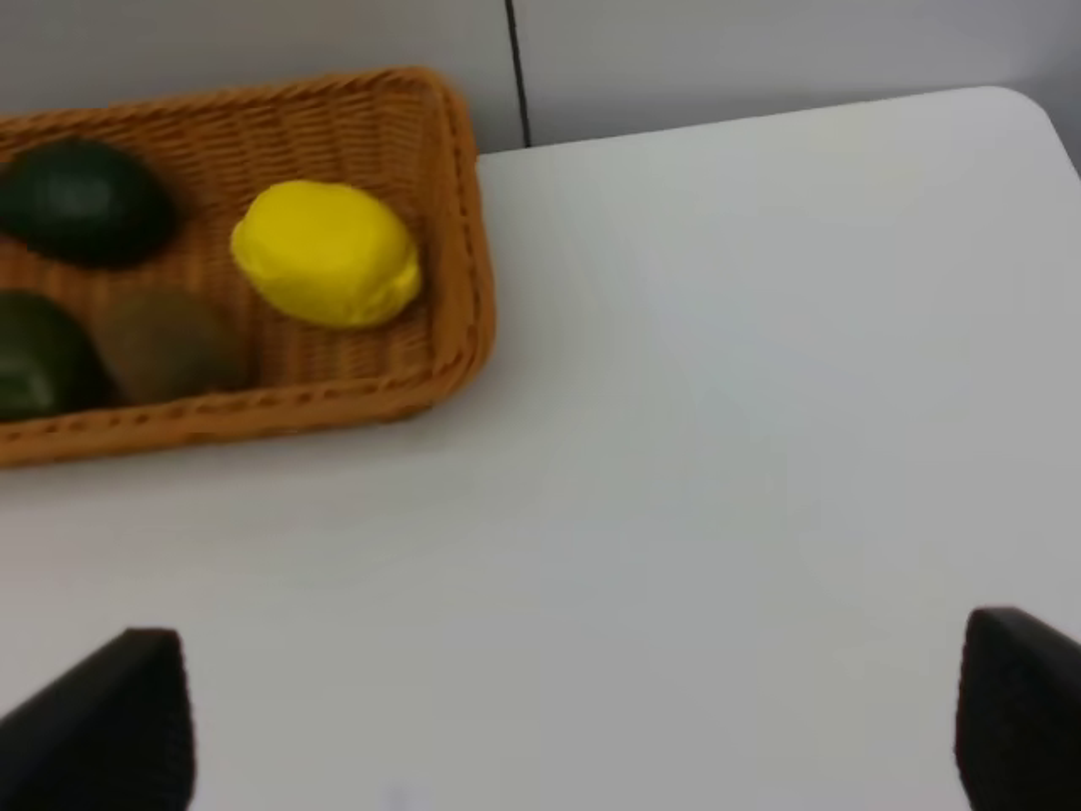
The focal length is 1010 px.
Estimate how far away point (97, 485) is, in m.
0.473
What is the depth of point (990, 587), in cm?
41.8
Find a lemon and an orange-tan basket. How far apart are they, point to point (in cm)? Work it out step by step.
Lemon: at (330, 254), depth ≈ 44.1 cm
Orange-tan basket: at (465, 254), depth ≈ 44.4 cm
Difference in the image plane ≈ 5.8 cm
Depth difference = 44.4 - 44.1 = 0.3 cm
Distance = sqrt(difference in the image plane^2 + depth difference^2) = sqrt(5.8^2 + 0.3^2) = 5.8 cm
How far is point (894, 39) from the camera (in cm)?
53.3
